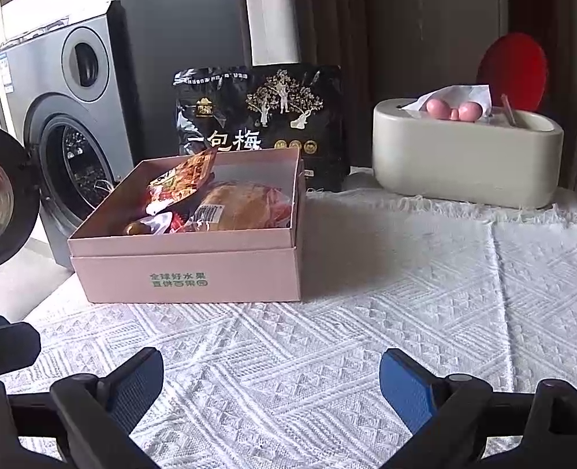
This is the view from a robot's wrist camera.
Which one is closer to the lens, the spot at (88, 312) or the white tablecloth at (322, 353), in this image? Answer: the white tablecloth at (322, 353)
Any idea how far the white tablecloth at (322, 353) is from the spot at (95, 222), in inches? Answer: about 9.8in
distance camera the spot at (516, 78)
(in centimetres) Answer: about 67.6cm
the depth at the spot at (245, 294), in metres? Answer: about 0.356m
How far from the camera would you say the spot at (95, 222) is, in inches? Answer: about 15.3in
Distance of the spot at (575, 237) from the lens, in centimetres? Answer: about 40.5cm
